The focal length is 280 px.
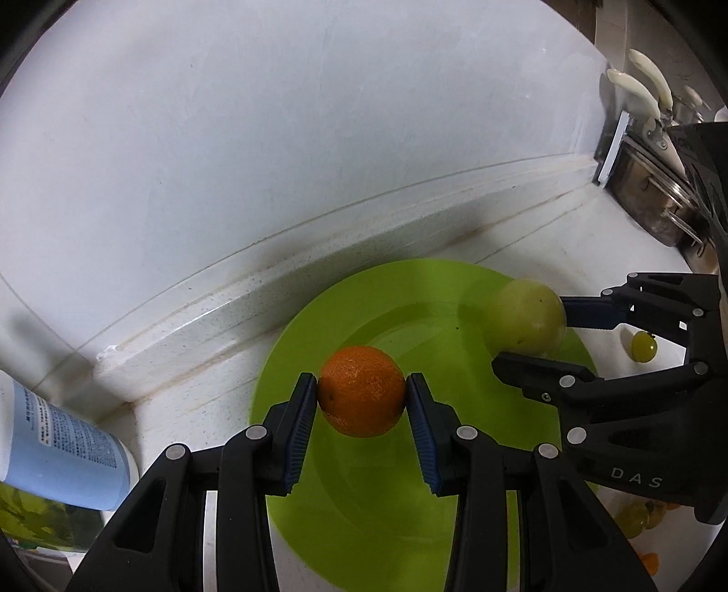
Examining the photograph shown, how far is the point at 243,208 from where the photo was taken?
5.20 inches

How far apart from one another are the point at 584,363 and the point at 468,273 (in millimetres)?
108

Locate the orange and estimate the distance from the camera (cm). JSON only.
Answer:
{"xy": [361, 390], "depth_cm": 10.4}

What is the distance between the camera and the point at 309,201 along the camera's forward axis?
5.97 inches

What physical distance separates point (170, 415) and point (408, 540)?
170 millimetres

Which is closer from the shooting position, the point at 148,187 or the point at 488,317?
the point at 148,187

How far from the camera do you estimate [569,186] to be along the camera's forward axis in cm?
29.9

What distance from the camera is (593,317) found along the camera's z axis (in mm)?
115

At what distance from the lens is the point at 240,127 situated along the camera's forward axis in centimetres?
9.9

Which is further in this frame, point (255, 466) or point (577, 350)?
point (577, 350)

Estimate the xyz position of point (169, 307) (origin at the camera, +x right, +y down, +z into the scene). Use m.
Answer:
(-0.117, -0.001, 0.142)

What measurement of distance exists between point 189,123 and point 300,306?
134 mm

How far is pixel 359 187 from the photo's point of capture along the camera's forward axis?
16.3cm

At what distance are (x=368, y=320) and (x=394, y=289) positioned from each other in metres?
0.028

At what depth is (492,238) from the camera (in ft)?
0.786

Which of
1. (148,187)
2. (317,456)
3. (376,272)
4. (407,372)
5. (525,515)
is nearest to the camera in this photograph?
(525,515)

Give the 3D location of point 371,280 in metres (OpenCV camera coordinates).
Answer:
(0.007, -0.020, 0.187)

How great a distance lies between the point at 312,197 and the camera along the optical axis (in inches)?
5.94
